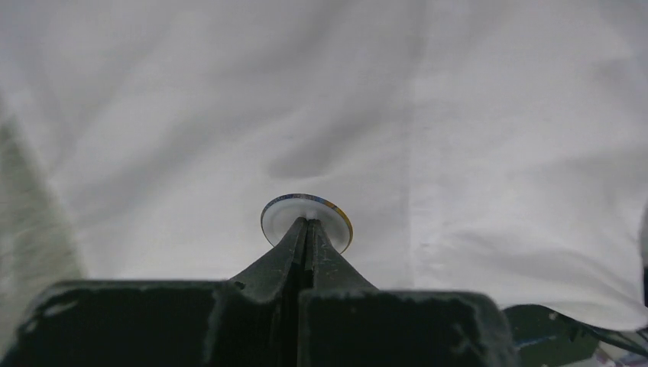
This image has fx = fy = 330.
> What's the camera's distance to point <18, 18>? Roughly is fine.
That's 6 in.
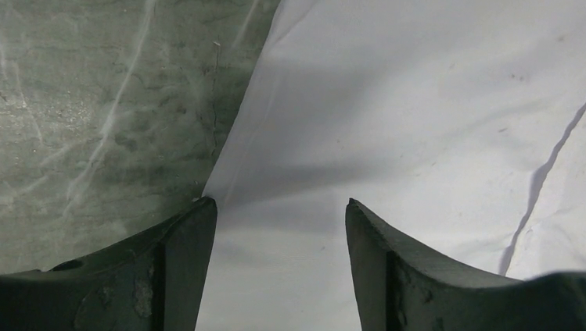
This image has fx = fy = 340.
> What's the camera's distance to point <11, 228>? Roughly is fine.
That's 5 in.
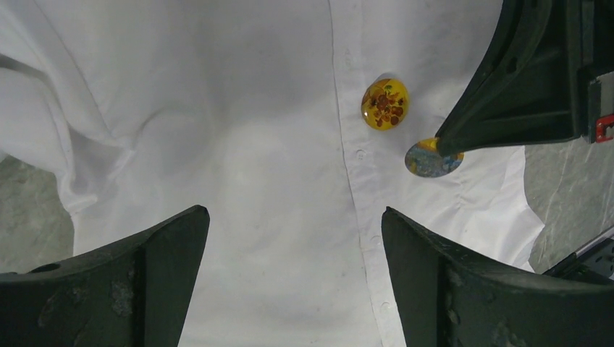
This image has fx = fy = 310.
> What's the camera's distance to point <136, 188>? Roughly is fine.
That's 9 in.
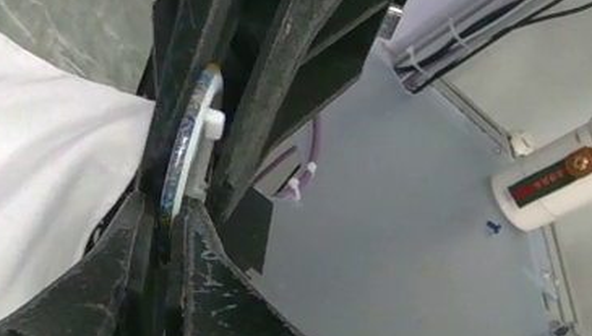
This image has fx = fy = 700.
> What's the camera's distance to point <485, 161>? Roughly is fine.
That's 34 in.
